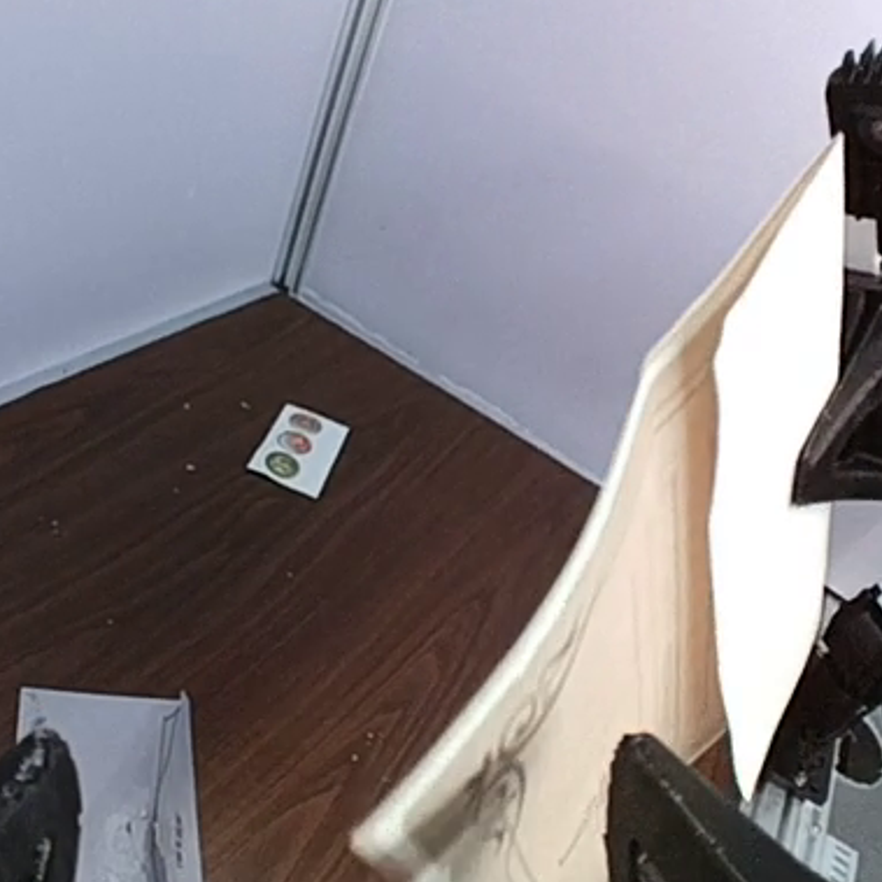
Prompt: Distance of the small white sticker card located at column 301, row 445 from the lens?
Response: 28.8 inches.

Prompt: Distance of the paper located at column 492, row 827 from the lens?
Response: 3.8 inches.

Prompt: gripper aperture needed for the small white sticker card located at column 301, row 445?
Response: 2.6 inches.

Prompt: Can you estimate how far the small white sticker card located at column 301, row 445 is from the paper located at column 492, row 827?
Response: 25.0 inches.

